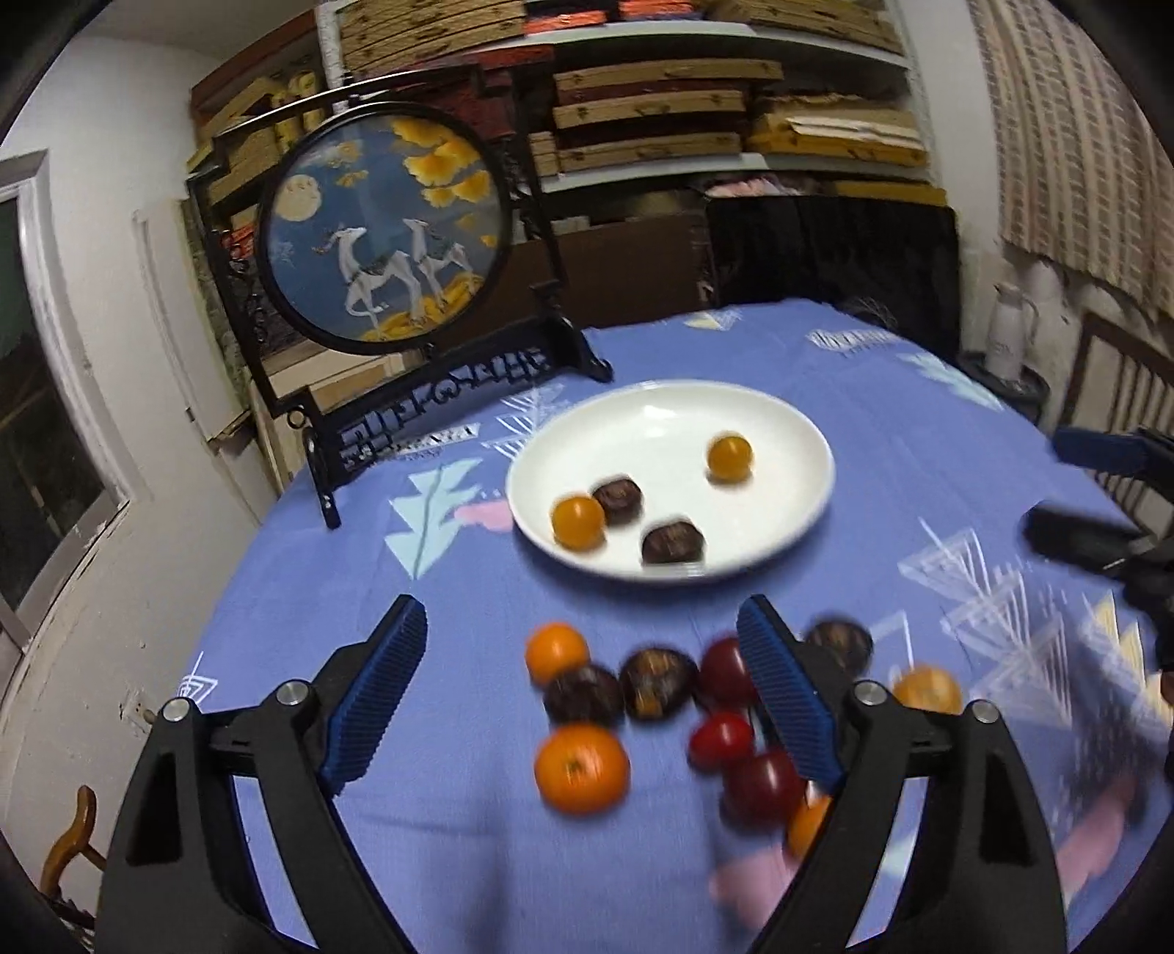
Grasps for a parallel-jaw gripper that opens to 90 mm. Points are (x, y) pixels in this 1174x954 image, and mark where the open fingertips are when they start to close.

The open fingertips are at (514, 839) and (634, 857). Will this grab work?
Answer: No

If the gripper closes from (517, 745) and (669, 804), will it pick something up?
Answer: Yes

